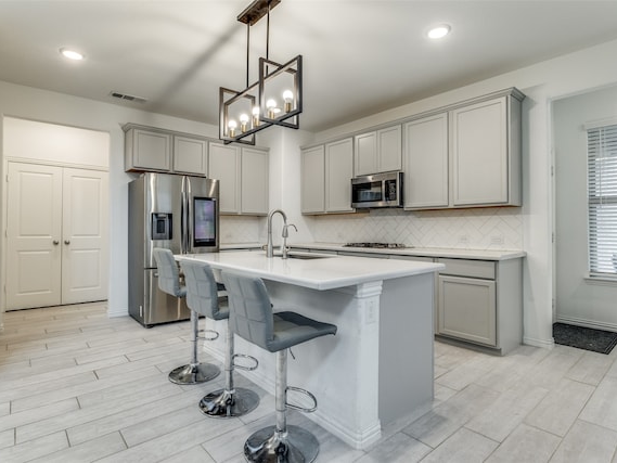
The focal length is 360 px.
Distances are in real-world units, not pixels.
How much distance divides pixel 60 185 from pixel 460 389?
5.78m

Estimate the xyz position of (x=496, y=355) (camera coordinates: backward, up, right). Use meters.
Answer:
(-3.11, -1.08, 1.64)

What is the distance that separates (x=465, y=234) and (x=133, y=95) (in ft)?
13.4

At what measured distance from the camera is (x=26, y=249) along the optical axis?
198 inches

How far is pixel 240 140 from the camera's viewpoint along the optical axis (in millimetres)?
2979

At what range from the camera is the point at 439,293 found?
11.2 feet

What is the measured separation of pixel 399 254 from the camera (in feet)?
11.9

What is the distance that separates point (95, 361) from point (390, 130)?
380cm

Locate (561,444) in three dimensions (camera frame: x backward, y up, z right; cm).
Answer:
(-184, -110, 131)

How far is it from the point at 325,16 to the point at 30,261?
203 inches

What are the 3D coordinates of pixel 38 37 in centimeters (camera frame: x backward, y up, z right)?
(-292, 159, -221)

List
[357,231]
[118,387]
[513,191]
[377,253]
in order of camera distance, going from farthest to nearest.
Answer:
1. [357,231]
2. [377,253]
3. [513,191]
4. [118,387]

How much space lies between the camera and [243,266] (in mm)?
2186

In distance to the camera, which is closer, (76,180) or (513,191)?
(513,191)

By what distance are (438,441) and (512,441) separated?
1.27 ft

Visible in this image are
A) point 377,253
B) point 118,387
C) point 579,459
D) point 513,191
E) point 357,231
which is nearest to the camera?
point 579,459

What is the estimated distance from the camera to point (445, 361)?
2.99 metres

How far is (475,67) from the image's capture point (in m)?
3.41

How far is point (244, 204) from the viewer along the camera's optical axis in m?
5.24

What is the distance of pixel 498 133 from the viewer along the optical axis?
10.8 feet

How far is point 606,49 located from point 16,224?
6985mm

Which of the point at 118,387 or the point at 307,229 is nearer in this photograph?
the point at 118,387
